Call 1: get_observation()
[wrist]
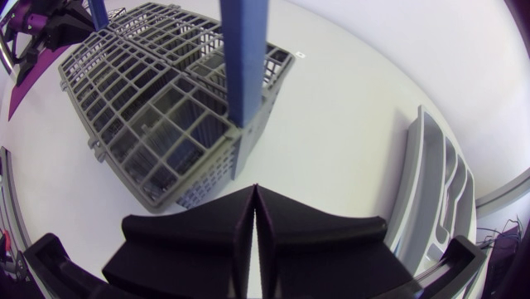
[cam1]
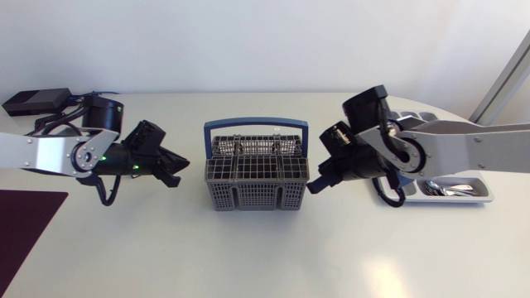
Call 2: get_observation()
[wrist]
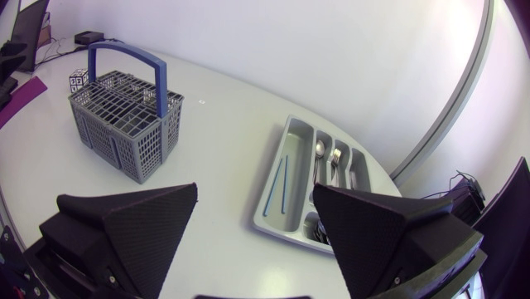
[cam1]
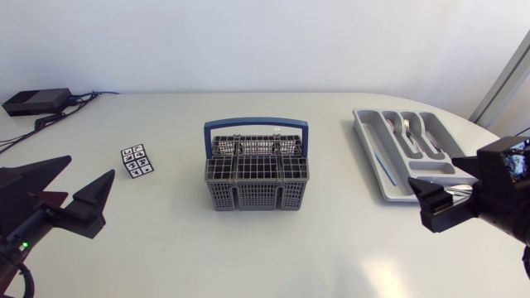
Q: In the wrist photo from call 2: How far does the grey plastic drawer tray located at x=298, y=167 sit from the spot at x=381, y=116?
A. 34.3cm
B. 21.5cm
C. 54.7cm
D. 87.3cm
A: C. 54.7cm
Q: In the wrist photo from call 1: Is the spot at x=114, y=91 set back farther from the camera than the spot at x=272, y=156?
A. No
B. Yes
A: A. No
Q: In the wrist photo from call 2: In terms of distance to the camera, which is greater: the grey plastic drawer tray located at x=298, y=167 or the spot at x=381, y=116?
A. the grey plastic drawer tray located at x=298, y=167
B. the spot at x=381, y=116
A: B. the spot at x=381, y=116
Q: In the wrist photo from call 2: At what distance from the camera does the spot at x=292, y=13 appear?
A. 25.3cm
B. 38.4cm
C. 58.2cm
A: C. 58.2cm
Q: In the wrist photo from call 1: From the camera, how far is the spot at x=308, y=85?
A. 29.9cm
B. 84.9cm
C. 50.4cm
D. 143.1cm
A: A. 29.9cm
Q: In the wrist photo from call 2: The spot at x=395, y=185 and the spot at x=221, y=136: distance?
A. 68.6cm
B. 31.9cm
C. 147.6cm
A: A. 68.6cm
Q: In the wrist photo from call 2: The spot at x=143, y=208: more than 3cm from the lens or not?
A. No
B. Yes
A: B. Yes
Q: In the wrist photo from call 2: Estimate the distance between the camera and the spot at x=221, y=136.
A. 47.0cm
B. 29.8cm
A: A. 47.0cm
